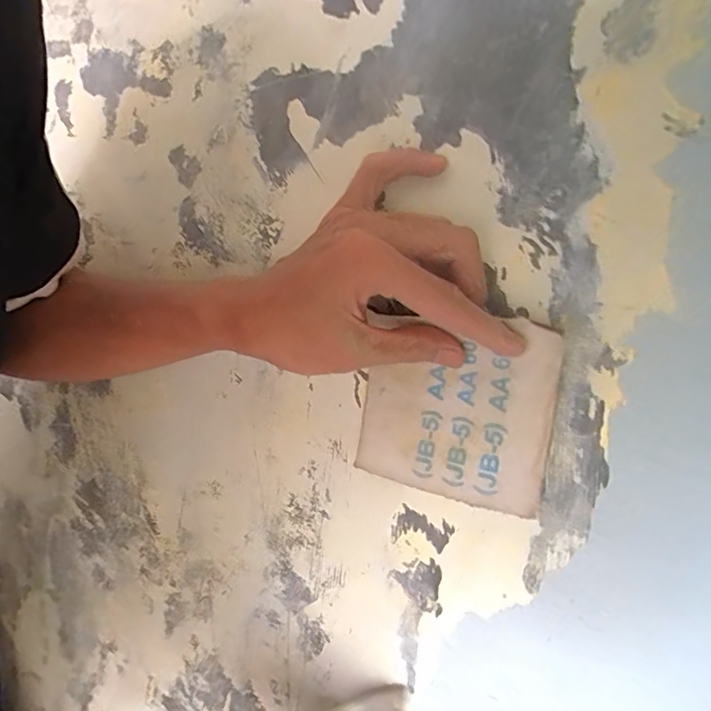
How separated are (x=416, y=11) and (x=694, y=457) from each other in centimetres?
25.4

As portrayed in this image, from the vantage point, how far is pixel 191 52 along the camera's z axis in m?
0.295

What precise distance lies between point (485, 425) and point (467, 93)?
0.166 m

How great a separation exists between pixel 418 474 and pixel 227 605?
7.59 inches

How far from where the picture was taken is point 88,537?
396mm

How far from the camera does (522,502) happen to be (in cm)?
23.1

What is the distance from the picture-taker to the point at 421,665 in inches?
11.00

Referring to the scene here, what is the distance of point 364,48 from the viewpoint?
24.8cm

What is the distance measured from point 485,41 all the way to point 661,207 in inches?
4.44

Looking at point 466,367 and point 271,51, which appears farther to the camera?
point 271,51

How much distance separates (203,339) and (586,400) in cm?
19.8

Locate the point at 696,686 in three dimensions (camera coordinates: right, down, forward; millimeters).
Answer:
(158, 153, 213)

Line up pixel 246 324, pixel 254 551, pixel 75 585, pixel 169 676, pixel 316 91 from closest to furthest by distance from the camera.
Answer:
pixel 246 324
pixel 316 91
pixel 254 551
pixel 169 676
pixel 75 585

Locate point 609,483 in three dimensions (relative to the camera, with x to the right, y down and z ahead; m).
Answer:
(0.124, 0.062, 0.224)

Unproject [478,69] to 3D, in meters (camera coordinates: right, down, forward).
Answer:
(0.059, -0.138, 0.221)

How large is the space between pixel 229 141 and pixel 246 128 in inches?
0.58

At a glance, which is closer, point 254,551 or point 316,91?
point 316,91

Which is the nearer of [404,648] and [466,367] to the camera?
[466,367]

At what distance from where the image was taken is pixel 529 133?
21.6 cm

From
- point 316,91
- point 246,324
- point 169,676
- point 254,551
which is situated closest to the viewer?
point 246,324

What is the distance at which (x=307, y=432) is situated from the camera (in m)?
0.293

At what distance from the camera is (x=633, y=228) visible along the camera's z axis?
0.673 ft

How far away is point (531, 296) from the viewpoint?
227 mm
